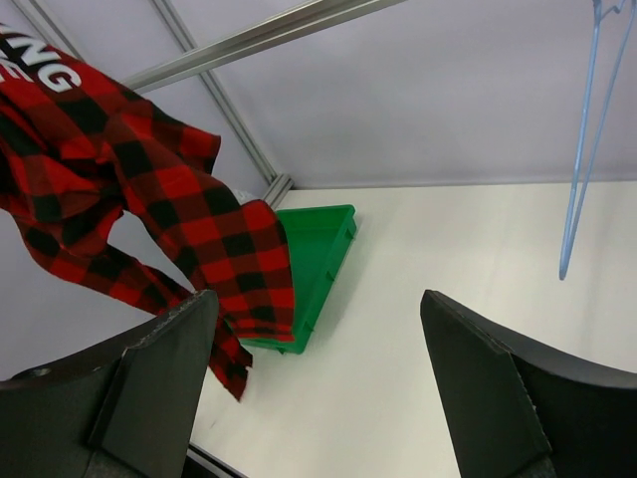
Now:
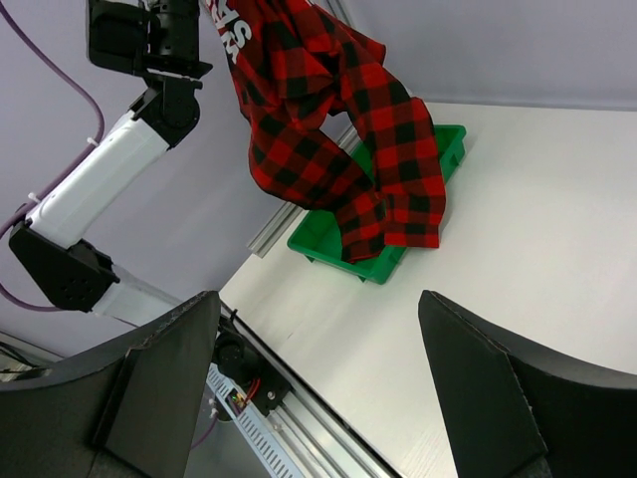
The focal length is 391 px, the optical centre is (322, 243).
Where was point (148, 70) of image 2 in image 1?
moved
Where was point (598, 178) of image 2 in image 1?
[462, 235]
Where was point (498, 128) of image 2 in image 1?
[380, 205]
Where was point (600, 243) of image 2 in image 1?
[474, 285]
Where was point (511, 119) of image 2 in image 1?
[389, 197]
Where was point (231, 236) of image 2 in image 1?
hidden
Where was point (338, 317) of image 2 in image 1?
[263, 394]
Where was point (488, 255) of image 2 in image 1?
[391, 310]
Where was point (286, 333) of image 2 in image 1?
[208, 423]
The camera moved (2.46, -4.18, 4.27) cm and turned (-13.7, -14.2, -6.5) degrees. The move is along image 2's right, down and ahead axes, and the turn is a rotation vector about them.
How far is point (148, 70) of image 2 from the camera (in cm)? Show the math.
In image 1: it moved, so can't triangulate
Depth by eye ≈ 45.3 cm
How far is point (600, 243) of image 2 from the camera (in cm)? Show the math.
In image 1: (474, 285)
Lens distortion: small
With the camera's turn undone = (474, 285) rotated by (13.7, 14.2, 6.5) degrees = (599, 216)
Parallax in y = 216 - 243 = -27 px
Pixels from centre = 216 - 243 = -27 px
Depth = (focal length × move down - pixels from centre × move ahead) / parallax = (391 × (-4.18) - (-27) × 4.27) / (-27) = (-1634.38 - (-115.29)) / (-27) = -1519.09 / (-27) = 56.3 cm
